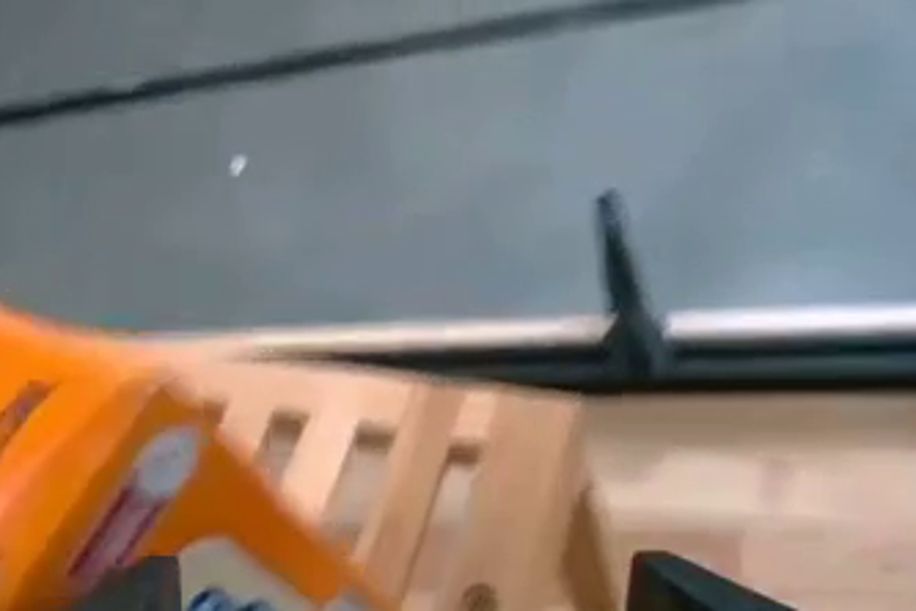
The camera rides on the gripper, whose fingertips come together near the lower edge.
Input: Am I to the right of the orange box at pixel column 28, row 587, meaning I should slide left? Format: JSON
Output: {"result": true}
